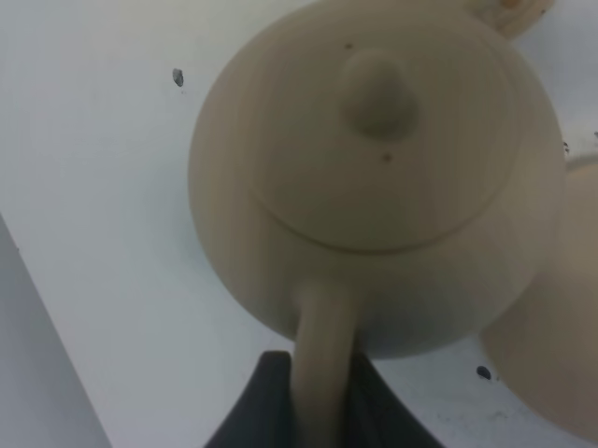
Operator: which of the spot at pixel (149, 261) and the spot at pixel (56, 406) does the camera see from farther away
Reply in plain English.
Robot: Comparing how far the spot at pixel (149, 261) and the spot at pixel (56, 406) are from the camera, the farther is the spot at pixel (56, 406).
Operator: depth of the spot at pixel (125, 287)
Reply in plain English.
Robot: The z-distance from the camera to the spot at pixel (125, 287) is 29.4cm.
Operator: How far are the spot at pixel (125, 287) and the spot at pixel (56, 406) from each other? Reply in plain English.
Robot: In the real scene, the spot at pixel (125, 287) and the spot at pixel (56, 406) are separated by 10.9cm, point to point.
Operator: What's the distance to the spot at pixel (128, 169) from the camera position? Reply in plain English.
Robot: The spot at pixel (128, 169) is at a depth of 26.4cm.
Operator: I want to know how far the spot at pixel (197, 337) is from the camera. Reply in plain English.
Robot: From the viewpoint of this photo, the spot at pixel (197, 337) is 27.4cm away.
